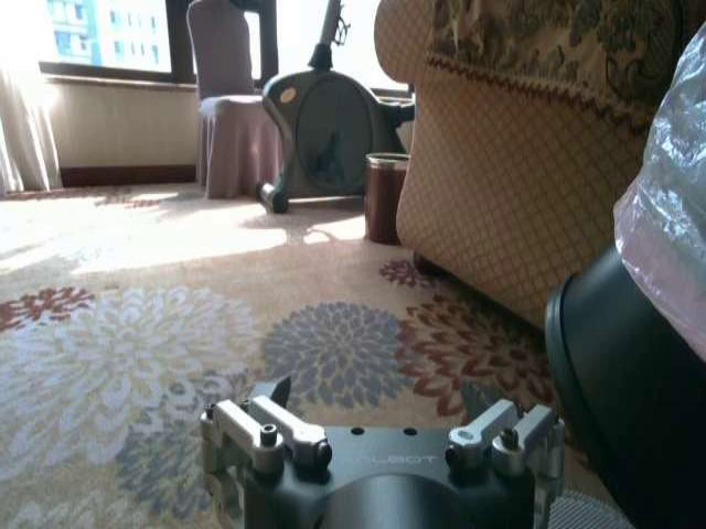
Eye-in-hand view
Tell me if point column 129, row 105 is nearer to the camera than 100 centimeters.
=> no
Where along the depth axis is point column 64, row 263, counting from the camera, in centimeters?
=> 113.7 centimeters
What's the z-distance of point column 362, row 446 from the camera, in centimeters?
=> 12.8 centimeters
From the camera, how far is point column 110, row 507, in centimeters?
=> 46.8 centimeters
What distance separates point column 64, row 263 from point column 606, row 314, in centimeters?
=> 143.0 centimeters
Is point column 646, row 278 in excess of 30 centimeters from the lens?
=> no
